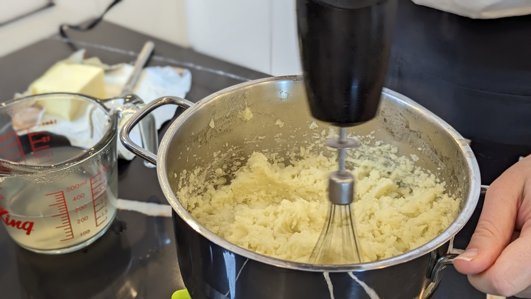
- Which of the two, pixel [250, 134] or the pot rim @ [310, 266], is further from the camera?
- Pixel [250, 134]
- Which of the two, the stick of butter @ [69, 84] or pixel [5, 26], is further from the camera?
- Pixel [5, 26]
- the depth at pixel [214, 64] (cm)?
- 88.9 cm
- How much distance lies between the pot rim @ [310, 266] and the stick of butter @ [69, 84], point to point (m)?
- 0.438 m
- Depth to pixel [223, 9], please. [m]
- 0.841 m
